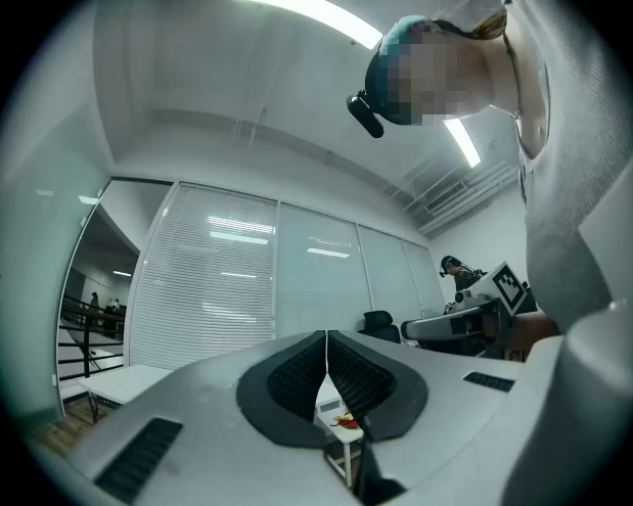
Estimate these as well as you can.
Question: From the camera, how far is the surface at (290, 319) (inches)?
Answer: roughly 47.2 in

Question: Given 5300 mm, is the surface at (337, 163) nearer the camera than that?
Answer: yes

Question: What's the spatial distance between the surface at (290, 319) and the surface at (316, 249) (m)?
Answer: roughly 0.729 m

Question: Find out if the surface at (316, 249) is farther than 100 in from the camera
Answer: no

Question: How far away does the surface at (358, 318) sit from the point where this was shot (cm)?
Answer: roughly 147.5 cm

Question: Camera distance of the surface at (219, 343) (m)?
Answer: roughly 0.904 m

